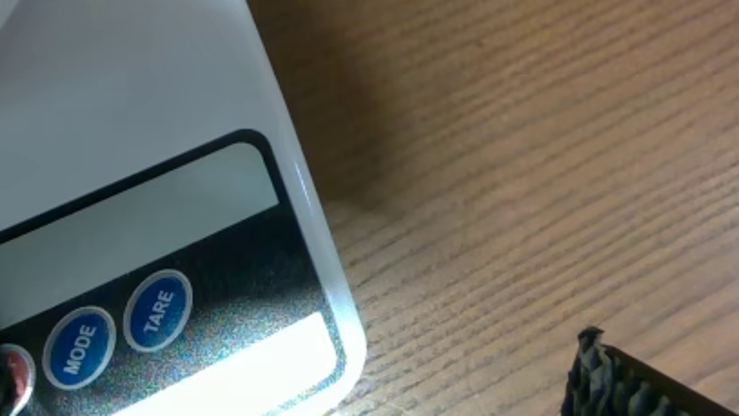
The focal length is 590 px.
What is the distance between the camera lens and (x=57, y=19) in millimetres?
81

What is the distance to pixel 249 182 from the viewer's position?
0.101 m

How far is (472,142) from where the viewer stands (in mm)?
143

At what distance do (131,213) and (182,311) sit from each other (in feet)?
0.067

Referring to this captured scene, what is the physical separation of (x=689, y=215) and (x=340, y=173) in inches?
4.16

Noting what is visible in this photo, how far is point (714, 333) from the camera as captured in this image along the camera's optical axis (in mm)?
188

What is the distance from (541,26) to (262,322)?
0.317ft

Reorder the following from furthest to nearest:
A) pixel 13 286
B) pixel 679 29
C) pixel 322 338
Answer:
1. pixel 679 29
2. pixel 322 338
3. pixel 13 286

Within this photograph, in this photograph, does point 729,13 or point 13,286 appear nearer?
point 13,286

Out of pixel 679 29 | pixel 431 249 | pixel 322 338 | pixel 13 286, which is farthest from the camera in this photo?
pixel 679 29

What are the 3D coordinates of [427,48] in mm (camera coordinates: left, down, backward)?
(-13, -36, -134)

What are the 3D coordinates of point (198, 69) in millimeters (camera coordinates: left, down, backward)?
(28, -22, -92)

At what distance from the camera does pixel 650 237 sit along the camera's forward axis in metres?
0.172

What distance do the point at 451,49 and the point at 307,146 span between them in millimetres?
41

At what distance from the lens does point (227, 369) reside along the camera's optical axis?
0.109 meters

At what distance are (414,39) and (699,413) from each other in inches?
3.45

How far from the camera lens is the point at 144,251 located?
0.095 meters

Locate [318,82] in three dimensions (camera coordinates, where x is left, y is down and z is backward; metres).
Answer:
(0.011, -0.027, -0.125)

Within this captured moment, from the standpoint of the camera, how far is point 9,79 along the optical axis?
7.9 centimetres

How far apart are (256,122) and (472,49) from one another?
63mm

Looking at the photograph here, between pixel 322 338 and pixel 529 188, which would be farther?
pixel 529 188

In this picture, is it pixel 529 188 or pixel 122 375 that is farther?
pixel 529 188

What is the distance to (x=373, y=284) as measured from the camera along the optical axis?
0.453 ft
